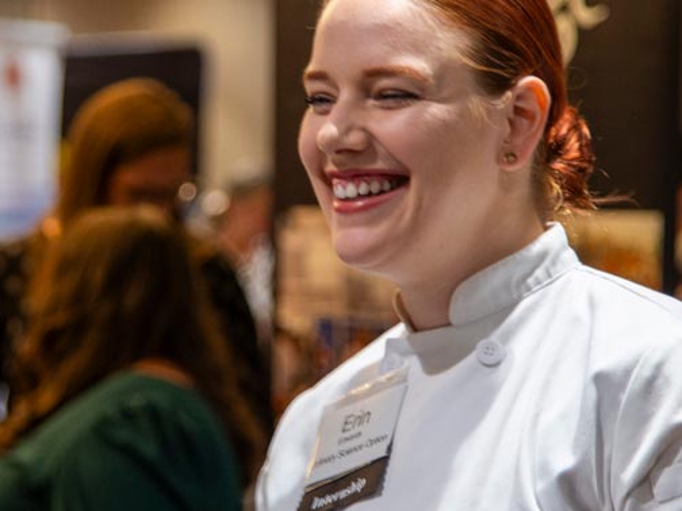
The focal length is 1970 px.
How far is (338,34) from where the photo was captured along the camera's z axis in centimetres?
150

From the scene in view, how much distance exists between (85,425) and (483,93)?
1.47 m

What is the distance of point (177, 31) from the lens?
1331 centimetres

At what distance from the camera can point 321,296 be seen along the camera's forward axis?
12.6 feet

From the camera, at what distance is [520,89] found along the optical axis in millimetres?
1507

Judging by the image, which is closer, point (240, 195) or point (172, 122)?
point (172, 122)

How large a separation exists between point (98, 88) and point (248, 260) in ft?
14.8

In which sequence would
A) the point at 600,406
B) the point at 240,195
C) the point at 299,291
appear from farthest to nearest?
the point at 240,195 > the point at 299,291 > the point at 600,406

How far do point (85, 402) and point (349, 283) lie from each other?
1.01 metres

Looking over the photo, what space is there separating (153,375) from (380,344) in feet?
4.24

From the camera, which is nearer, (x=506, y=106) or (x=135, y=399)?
(x=506, y=106)

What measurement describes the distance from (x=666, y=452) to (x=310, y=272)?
2.48m

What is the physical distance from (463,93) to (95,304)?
1554 millimetres

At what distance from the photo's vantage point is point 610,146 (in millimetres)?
3410

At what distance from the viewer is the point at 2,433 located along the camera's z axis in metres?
3.13

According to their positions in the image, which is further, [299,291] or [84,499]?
[299,291]

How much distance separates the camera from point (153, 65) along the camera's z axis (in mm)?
13303

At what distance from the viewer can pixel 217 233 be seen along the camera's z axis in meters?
9.62

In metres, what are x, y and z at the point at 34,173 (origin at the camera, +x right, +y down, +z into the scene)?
(-1.67, -0.45, 10.68)

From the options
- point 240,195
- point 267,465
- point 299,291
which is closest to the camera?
point 267,465

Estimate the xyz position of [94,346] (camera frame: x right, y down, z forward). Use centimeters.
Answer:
(-37, 14, 295)

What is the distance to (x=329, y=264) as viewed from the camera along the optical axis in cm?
380

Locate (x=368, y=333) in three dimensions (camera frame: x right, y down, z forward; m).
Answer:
(0.05, 0.15, 3.77)
